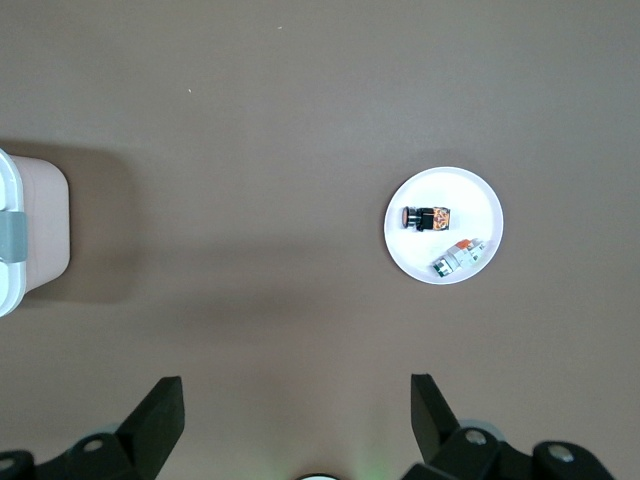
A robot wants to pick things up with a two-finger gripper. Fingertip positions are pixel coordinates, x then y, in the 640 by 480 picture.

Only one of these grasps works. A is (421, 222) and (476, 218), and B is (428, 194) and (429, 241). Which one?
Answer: B

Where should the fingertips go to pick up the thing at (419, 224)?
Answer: [[424, 236], [425, 200]]

